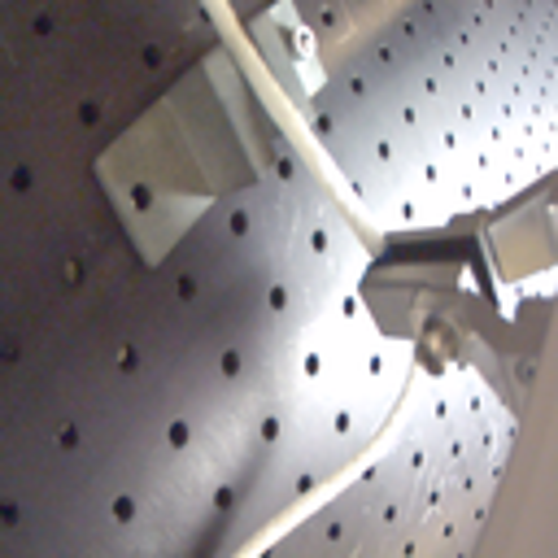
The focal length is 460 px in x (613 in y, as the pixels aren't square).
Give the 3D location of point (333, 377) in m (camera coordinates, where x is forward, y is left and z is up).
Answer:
(0.177, -0.020, -0.028)

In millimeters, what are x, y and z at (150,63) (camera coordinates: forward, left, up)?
(146, 46, 57)

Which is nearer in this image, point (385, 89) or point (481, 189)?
point (385, 89)

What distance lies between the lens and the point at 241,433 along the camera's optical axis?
0.498 ft

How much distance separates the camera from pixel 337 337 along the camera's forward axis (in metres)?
0.178

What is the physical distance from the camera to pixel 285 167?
0.552ft

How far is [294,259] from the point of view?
0.165m

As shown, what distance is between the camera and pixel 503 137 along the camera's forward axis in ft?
0.879

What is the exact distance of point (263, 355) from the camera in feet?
0.516

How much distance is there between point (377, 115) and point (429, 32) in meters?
0.063

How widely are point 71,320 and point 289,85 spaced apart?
80mm

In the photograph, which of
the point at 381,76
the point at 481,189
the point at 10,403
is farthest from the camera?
the point at 481,189

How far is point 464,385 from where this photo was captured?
0.777ft

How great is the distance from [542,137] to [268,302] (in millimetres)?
273

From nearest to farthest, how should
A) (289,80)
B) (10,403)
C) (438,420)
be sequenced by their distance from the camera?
1. (10,403)
2. (289,80)
3. (438,420)

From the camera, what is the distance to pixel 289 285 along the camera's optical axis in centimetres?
16.4

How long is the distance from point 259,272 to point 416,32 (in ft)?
0.432

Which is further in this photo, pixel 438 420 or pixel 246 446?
pixel 438 420

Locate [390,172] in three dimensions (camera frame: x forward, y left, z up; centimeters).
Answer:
(19.7, -4.7, 3.7)

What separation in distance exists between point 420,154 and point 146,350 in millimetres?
147

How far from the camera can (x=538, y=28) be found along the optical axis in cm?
32.1

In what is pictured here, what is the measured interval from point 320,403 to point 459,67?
166 millimetres

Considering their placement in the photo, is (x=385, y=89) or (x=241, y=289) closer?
(x=241, y=289)
